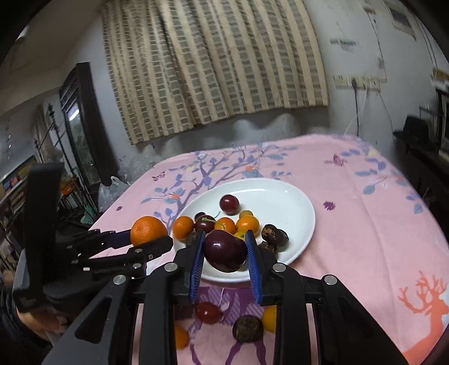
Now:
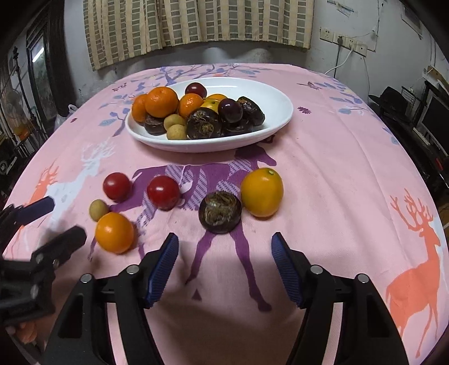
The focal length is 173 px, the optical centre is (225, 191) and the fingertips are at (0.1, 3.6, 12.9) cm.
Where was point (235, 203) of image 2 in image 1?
[257, 325]
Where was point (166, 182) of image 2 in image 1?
[209, 307]
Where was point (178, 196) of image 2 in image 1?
[218, 315]
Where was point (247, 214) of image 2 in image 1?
[266, 330]
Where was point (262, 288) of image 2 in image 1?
out of view
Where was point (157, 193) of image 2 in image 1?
[203, 316]
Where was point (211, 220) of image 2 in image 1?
[240, 337]
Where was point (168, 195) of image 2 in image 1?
[211, 316]
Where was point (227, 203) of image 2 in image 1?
[251, 327]
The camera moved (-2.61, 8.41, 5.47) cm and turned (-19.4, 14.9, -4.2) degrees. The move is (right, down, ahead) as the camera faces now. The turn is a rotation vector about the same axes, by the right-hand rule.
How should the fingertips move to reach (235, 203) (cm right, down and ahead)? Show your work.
Same point in image 1: (257, 325)
Lens distortion: too large to triangulate
Estimated depth ≈ 13.7 cm
Right of the camera = (x − centre x) × depth / focal length = (235 − 225) × 13.7 / 173 = 0.8 cm
Down from the camera = (y − centre y) × depth / focal length = (203 − 191) × 13.7 / 173 = 1.0 cm
Offset = (right, down, depth) − fingertips = (0.8, 1.0, 13.7) − (0.1, 3.6, 12.9) = (0.7, -2.6, 0.8) cm
Is that point where the fingertips would close? no
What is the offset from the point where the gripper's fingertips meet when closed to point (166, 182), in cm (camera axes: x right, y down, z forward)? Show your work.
Same point in image 1: (209, 307)
Lens distortion: too large to triangulate
Estimated depth ≈ 14.6 cm
Right of the camera ≈ -5.2 cm
Down from the camera ≈ -0.8 cm
Offset = (right, down, depth) − fingertips = (-5.2, -0.8, 14.6) − (0.1, 3.6, 12.9) = (-5.3, -4.4, 1.7) cm
Is that point where the fingertips would close? no
